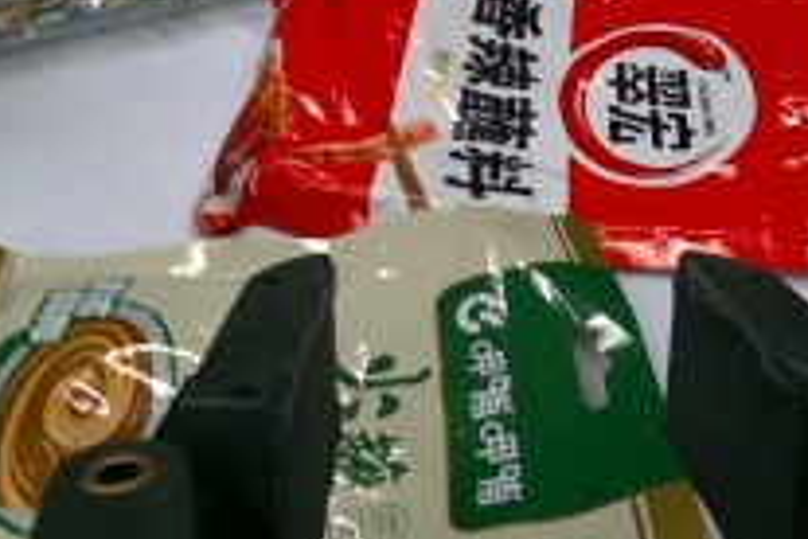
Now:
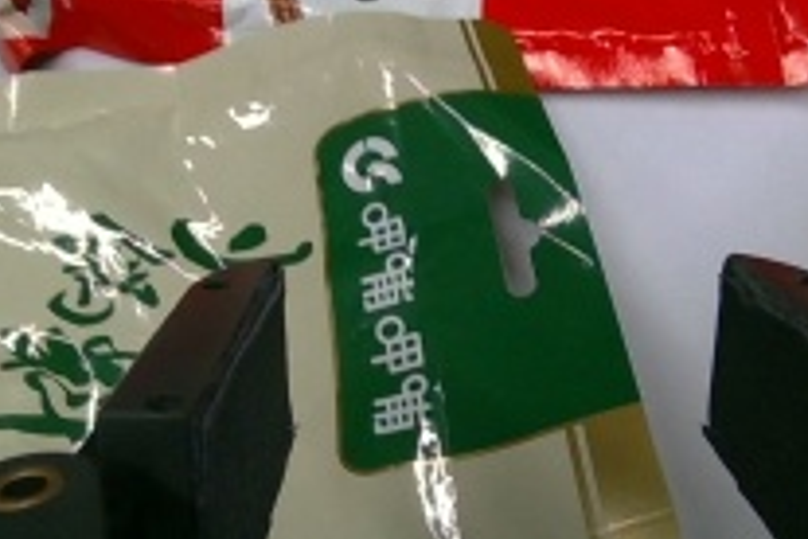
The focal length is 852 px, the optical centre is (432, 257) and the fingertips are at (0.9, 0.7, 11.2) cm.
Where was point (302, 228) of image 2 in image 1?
[423, 357]
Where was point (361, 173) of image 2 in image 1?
[471, 319]
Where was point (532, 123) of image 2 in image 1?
[606, 287]
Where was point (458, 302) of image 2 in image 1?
[546, 413]
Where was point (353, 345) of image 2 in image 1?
[461, 442]
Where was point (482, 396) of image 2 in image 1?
[563, 478]
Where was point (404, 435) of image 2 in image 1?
[501, 505]
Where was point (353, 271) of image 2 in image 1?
[463, 389]
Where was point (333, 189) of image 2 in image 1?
[449, 329]
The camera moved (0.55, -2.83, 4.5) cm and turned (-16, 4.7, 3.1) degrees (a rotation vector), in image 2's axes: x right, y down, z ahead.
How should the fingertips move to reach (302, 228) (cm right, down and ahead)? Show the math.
In image 1: (423, 357)
Lens distortion: small
Corrected for the turn = (423, 357) rotated by (16, -4.7, -3.1) degrees = (351, 120)
Disparity in y = 120 − 228 = -108 px
Pixels from centre = 120 − 257 = -137 px
Depth = (focal length × move down − pixels from centre × move ahead) / disparity = (852 × (-2.83) − (-137) × 4.5) / (-108) = (-2411.16 − (-616.5)) / (-108) = -1794.66 / (-108) = 16.6 cm
Right of the camera = (x − centre x) × depth / focal length = (302 − 432) × 16.6 / 852 = -2.5 cm
Down from the camera = (y − centre y) × depth / focal length = (228 − 257) × 16.6 / 852 = -0.6 cm
Offset = (right, down, depth) − fingertips = (-2.5, -0.6, 16.6) − (0.9, 0.7, 11.2) = (-3.4, -1.3, 5.4) cm
Between the fingers? no
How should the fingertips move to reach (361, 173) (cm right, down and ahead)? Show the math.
In image 1: (471, 319)
Lens distortion: small
Corrected for the turn = (471, 319) rotated by (16, -4.7, -3.1) degrees = (398, 78)
Disparity in y = 78 − 173 = -95 px
Pixels from centre = 78 − 257 = -179 px
Depth = (focal length × move down − pixels from centre × move ahead) / disparity = (852 × (-2.83) − (-179) × 4.5) / (-95) = (-2411.16 − (-805.5)) / (-95) = -1605.66 / (-95) = 16.9 cm
Right of the camera = (x − centre x) × depth / focal length = (361 − 432) × 16.9 / 852 = -1.4 cm
Down from the camera = (y − centre y) × depth / focal length = (173 − 257) × 16.9 / 852 = -1.7 cm
Offset = (right, down, depth) − fingertips = (-1.4, -1.7, 16.9) − (0.9, 0.7, 11.2) = (-2.3, -2.4, 5.7) cm
Between the fingers? no
